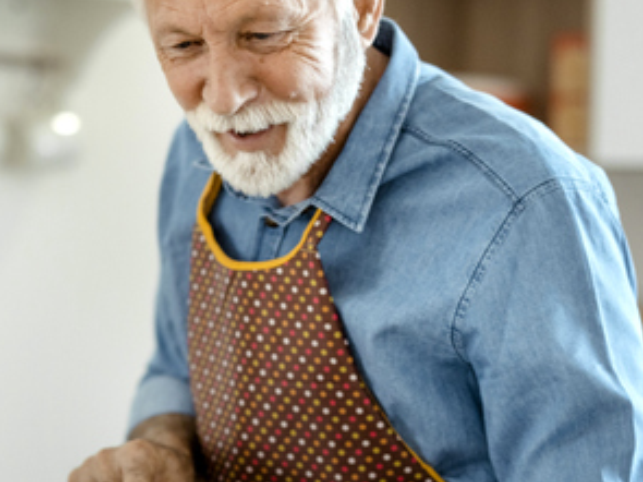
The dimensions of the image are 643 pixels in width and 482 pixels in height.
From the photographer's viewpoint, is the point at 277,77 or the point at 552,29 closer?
the point at 277,77

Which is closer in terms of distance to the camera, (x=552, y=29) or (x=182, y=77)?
(x=182, y=77)

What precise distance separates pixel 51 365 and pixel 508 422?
1438 millimetres

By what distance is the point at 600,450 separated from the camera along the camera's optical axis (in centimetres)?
121

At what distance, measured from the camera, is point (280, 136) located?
135 centimetres

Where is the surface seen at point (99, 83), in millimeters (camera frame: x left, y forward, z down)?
(372, 2612, -262)

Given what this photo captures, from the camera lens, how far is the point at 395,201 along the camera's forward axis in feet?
4.53

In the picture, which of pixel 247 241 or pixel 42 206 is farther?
pixel 42 206

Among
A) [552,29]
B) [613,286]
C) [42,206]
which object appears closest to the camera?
[613,286]

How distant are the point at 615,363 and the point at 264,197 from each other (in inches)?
15.1

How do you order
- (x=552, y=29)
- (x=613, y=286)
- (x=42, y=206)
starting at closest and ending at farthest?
(x=613, y=286)
(x=42, y=206)
(x=552, y=29)

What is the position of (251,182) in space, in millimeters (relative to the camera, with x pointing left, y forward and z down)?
(62, 1389, -52)

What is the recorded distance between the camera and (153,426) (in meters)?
1.52

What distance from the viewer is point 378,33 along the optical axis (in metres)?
1.49

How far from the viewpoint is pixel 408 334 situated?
1323 millimetres

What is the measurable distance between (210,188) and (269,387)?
240mm

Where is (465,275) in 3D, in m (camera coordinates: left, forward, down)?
(-0.12, 1.30, 0.03)

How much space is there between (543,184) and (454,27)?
6.13 ft

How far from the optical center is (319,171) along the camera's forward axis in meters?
1.44

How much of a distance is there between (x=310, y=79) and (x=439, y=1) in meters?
1.80

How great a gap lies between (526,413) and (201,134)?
38cm

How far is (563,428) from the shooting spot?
4.01 ft

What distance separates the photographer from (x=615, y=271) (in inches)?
51.5
